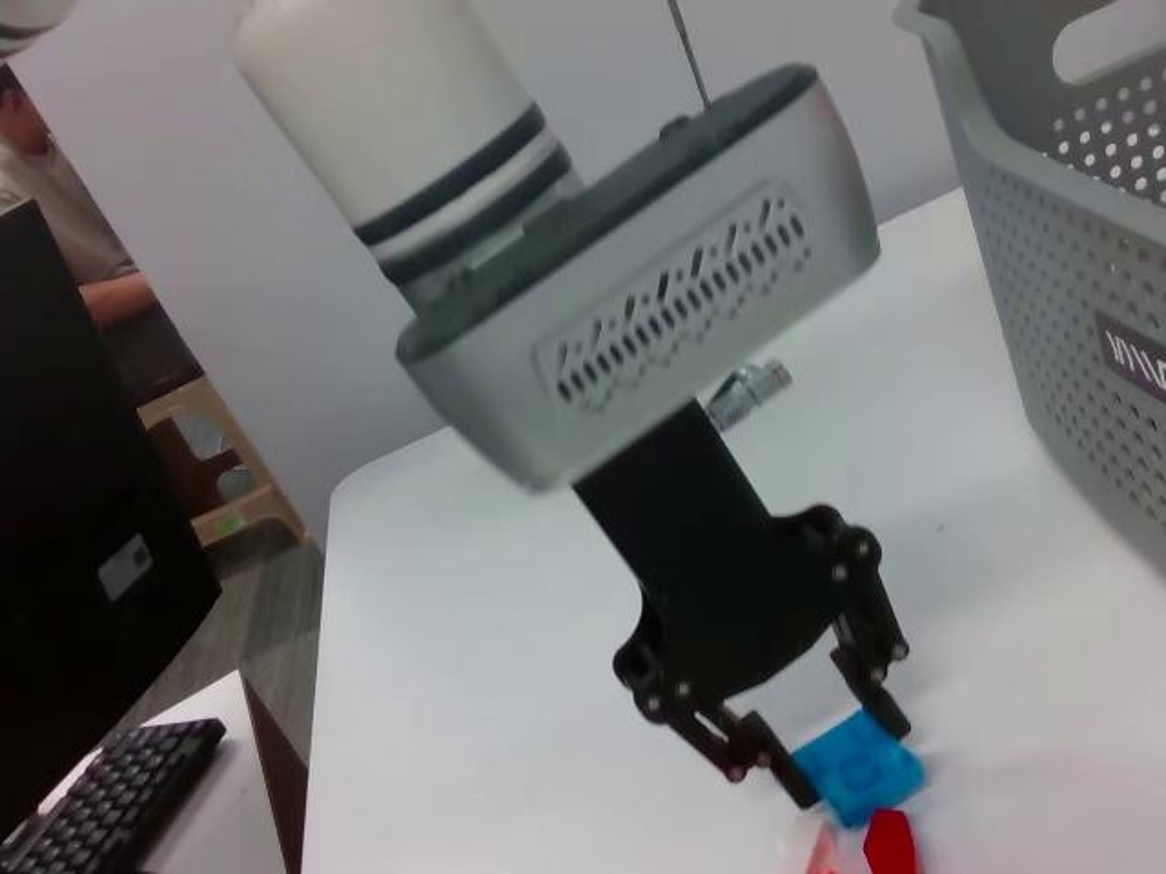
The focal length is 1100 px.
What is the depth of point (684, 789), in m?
0.402
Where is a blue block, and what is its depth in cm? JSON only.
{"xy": [860, 769], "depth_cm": 36.2}
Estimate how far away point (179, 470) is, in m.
2.502
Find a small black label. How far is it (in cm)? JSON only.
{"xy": [1135, 355], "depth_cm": 33.6}
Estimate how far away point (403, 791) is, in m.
0.465
